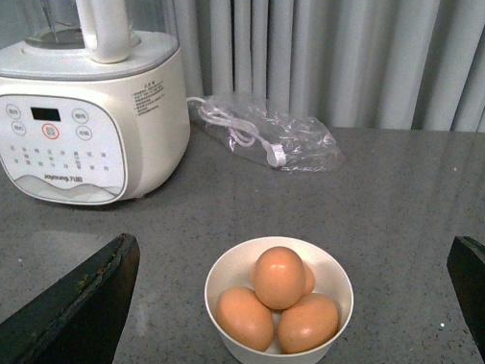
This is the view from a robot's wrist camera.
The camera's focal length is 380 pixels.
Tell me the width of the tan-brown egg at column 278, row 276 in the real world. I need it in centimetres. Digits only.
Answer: 4.2
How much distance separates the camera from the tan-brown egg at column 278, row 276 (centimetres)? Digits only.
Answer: 28.2
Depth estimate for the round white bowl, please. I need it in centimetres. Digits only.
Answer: 33.7
